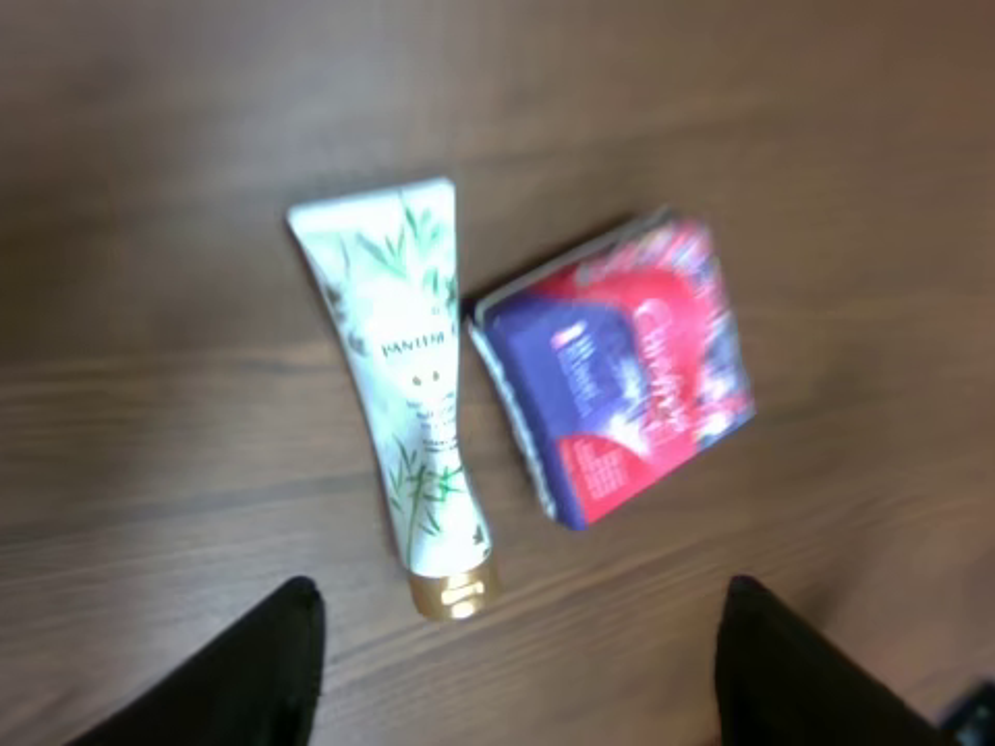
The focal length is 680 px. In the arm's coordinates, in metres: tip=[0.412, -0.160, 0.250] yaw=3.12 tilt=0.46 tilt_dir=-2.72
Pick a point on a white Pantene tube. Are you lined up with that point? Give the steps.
White Pantene tube: pixel (374, 237)
Spot straight below the gripper: (286, 314)
Offset right in the picture ≈ 0.038 m
Offset up in the picture ≈ 0.037 m
Picture right, in the arm's axes = (cos(yaw), sin(yaw)) = (cos(3.12), sin(3.12)) = (-1.000, 0.022)
Picture up, in the arm's axes = (-sin(yaw), cos(yaw)) = (-0.022, -1.000)
Move = offset right · picture right + offset up · picture up = 0.038 · (-1.000, 0.022) + 0.037 · (-0.022, -1.000) = (-0.039, -0.036) m
Target = tip + move = (0.412, -0.160) + (-0.039, -0.036) = (0.373, -0.196) m
Length of the move = √((-0.039)² + (-0.036)²) = 0.053 m
Lined up (within 0.02 m)? 0.053 ≥ 0.02, so no
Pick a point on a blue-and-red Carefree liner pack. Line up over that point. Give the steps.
Blue-and-red Carefree liner pack: pixel (604, 332)
Spot straight below the gripper: (286, 314)
Offset right in the picture ≈ 0.137 m
Offset up in the picture ≈ -0.006 m
Picture right, in the arm's axes = (cos(yaw), sin(yaw)) = (cos(3.12), sin(3.12)) = (-1.000, 0.022)
Picture up, in the arm's axes = (-sin(yaw), cos(yaw)) = (-0.022, -1.000)
Move = offset right · picture right + offset up · picture up = 0.137 · (-1.000, 0.022) + (-0.006) · (-0.022, -1.000) = (-0.137, 0.009) m
Target = tip + move = (0.412, -0.160) + (-0.137, 0.009) = (0.275, -0.151) m
Length of the move = √((-0.137)² + 0.009²) = 0.137 m
Lined up to begin with (within 0.02 m)? 0.137 ≥ 0.02, so no
